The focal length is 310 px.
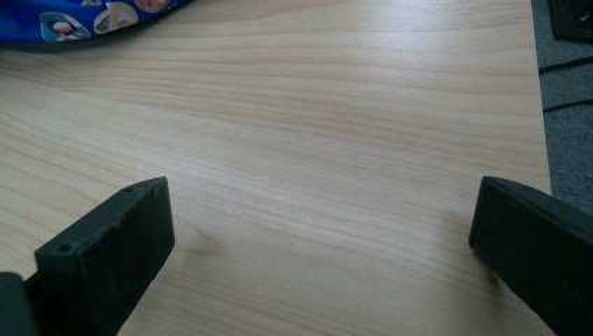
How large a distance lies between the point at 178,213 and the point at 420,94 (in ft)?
0.339

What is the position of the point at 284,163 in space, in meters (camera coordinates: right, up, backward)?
(-0.004, 0.002, -0.112)

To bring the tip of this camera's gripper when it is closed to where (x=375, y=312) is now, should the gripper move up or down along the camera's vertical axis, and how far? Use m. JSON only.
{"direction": "down", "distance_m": 0.035}

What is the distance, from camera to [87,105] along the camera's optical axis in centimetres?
13.3

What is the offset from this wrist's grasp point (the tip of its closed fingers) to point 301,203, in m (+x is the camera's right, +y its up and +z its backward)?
(-0.007, -0.006, 0.008)

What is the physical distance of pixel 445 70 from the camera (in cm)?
12.7

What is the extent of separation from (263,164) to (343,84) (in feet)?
0.160

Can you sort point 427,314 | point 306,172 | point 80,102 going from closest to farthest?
point 427,314 → point 306,172 → point 80,102

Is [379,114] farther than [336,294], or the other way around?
[379,114]

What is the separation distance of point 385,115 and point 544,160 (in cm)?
5.7

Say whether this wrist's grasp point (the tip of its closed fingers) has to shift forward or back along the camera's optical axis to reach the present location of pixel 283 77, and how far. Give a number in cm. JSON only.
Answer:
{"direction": "forward", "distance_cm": 2.0}

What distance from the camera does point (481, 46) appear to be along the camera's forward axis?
0.132m

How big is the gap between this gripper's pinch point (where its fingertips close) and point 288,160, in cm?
1.5

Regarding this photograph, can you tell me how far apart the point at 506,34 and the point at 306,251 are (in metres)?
0.131

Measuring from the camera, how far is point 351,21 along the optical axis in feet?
0.481

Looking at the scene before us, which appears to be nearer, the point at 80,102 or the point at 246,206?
the point at 246,206

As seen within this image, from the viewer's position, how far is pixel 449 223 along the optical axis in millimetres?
98

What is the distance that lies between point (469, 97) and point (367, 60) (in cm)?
4.4

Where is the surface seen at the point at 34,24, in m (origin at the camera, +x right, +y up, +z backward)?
(-0.116, 0.064, -0.135)

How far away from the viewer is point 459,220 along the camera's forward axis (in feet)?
0.322

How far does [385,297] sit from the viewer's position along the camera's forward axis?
0.089 metres

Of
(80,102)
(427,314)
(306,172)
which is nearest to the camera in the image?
(427,314)

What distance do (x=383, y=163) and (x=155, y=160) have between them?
8.6 cm

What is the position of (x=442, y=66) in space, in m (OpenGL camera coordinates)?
(0.062, 0.043, -0.128)

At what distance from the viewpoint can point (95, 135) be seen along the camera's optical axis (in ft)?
0.410

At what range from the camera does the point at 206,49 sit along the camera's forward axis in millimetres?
145

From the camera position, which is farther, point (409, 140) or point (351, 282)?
point (409, 140)
